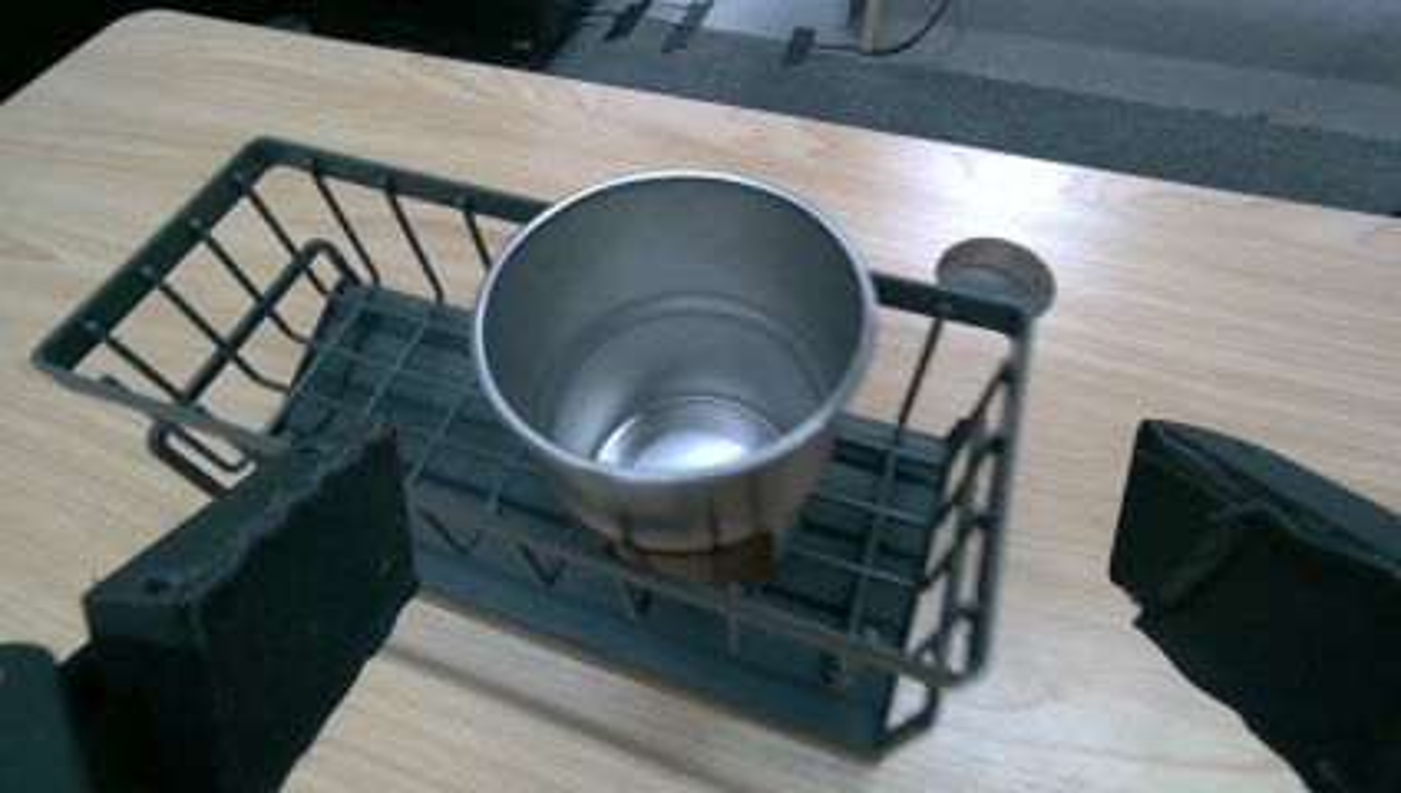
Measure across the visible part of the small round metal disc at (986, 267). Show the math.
True size ≈ 5.0 cm
Endpoints: (944, 253), (1056, 292)
Size in the image = √((1056 - 944)² + (292 - 253)²) = 119 px
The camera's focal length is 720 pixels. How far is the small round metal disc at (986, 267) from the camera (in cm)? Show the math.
Depth = focal length × true size / size in the image = 720 × 5.0 / 119 = 30.3 cm
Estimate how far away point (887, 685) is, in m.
0.205
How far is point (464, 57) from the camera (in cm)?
149.6
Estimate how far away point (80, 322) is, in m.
0.182
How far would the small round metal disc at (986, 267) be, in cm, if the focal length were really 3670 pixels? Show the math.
Depth = focal length × true size / size in the image = 3670 × 5.0 / 119 = 154.2 cm
